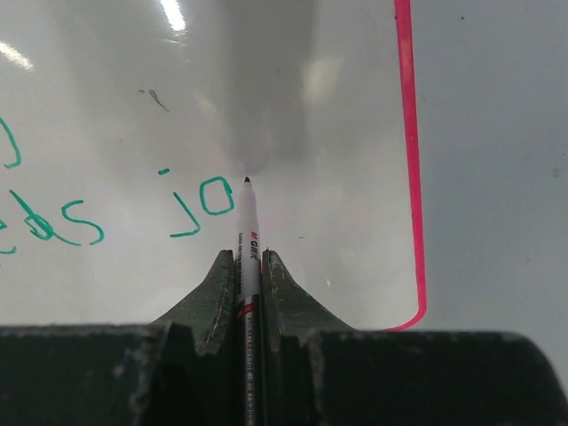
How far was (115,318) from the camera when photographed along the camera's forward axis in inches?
10.36

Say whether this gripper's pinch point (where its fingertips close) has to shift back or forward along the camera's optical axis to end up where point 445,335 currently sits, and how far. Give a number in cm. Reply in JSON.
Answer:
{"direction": "back", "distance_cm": 11.3}

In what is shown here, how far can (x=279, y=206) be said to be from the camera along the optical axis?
0.210 meters

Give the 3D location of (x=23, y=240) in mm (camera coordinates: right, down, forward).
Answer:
(-153, 16, 211)

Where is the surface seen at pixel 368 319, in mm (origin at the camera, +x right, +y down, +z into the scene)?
(61, 78, 285)

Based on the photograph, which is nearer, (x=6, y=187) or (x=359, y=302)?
(x=6, y=187)

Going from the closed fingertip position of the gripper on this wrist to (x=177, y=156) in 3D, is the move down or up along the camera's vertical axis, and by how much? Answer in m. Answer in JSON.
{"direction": "up", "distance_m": 0.046}

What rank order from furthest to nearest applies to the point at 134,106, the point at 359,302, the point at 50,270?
the point at 359,302 > the point at 50,270 > the point at 134,106

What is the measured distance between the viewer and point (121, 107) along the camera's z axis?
0.166 metres

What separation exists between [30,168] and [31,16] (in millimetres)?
74

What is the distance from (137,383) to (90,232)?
207mm

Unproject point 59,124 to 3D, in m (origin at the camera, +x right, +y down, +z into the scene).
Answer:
(-0.104, -0.041, 0.168)

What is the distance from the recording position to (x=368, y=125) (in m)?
0.183

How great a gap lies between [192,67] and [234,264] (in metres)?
0.089

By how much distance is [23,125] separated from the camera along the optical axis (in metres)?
0.166

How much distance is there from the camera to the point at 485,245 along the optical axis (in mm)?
277

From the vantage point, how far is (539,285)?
1.007 feet

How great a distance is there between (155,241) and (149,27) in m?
0.119

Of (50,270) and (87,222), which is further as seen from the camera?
(50,270)

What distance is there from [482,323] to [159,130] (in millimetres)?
285

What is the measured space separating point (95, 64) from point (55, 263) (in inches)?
5.27

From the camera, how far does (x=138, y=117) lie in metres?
0.169

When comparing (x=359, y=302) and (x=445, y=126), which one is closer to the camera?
(x=445, y=126)

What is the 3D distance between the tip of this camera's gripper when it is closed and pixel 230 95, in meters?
0.073

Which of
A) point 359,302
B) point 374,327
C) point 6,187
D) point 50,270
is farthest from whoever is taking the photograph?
point 374,327

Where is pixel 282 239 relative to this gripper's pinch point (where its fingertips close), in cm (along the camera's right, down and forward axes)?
(1.2, -0.2, 7.8)

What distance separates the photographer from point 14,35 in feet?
0.466
